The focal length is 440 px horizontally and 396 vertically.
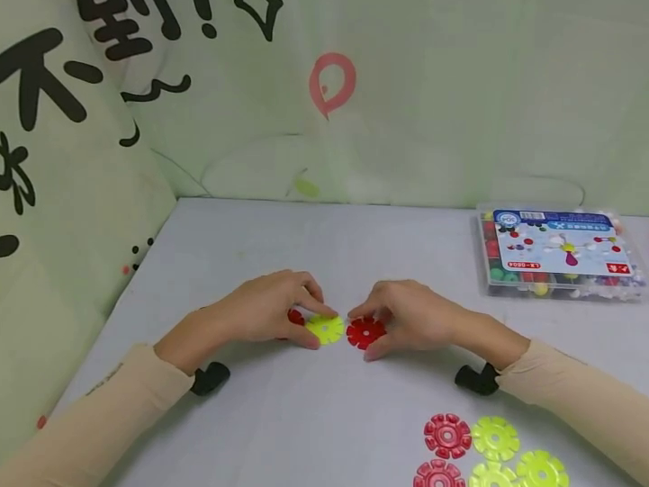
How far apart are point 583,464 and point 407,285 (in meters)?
0.260

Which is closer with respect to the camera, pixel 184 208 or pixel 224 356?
pixel 224 356

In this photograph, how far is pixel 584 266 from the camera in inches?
21.05

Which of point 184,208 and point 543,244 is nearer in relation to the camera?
point 543,244

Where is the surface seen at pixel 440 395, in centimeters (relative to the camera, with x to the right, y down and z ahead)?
(12.6, 18.1, 46.2)

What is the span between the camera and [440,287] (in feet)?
1.920

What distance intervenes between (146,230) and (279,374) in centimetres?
32.8

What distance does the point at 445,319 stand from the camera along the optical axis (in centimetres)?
43.5

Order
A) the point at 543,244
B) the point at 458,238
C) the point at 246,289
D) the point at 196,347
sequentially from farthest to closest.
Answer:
the point at 458,238 → the point at 543,244 → the point at 246,289 → the point at 196,347

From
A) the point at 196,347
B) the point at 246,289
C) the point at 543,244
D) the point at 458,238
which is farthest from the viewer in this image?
the point at 458,238

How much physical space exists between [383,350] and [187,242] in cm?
35.3

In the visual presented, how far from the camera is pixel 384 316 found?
54.6cm

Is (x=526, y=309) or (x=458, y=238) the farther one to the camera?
(x=458, y=238)

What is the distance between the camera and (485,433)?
0.439m

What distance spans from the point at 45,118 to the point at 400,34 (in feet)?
1.298

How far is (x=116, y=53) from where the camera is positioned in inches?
22.91

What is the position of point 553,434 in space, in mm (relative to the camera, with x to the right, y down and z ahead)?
(236, 220, 430)

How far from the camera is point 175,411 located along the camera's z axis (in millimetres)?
482

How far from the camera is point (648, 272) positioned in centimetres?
53.8

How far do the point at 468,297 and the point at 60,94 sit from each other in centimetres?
54.0

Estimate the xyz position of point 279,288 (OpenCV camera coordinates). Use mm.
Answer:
(-49, 56, 495)

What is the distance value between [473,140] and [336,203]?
0.241 meters

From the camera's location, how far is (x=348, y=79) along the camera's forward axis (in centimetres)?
57.6
